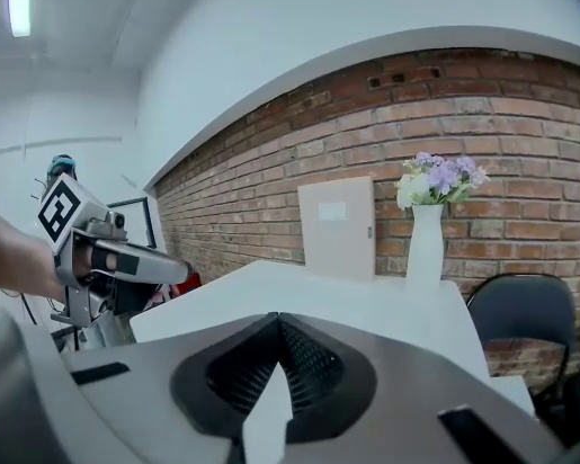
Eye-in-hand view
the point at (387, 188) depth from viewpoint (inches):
19.2
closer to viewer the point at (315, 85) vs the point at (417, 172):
point at (417, 172)
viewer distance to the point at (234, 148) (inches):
32.4
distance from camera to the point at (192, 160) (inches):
43.2
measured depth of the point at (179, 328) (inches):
14.5
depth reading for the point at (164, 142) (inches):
40.4
